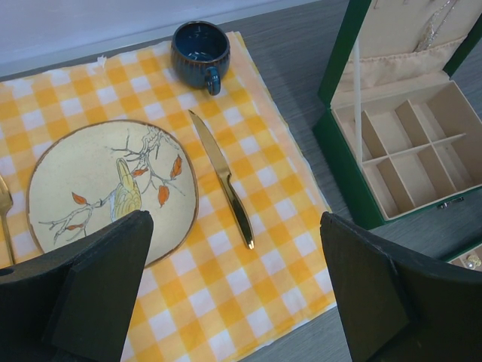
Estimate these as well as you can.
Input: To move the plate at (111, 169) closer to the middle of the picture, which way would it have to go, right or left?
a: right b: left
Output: a
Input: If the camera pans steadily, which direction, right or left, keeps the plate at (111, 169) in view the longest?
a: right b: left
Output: b
